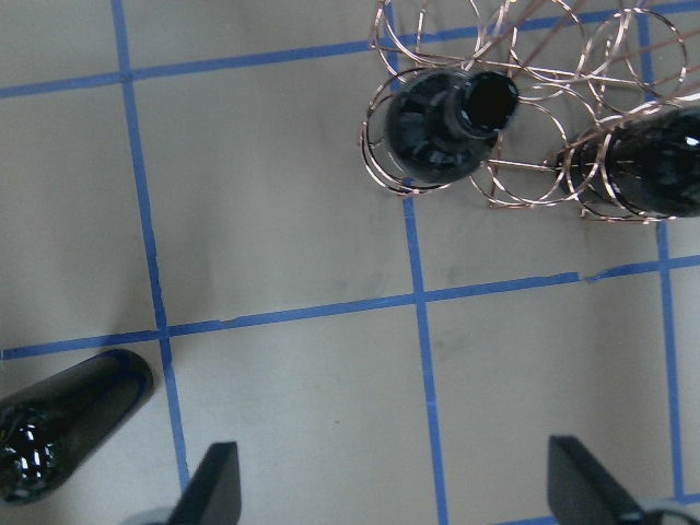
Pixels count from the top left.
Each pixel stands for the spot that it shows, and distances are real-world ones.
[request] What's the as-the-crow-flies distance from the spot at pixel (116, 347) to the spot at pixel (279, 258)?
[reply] 17.5 cm
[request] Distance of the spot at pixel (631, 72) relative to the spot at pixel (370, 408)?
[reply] 40.0 cm
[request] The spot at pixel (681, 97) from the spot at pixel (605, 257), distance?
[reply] 16.6 cm
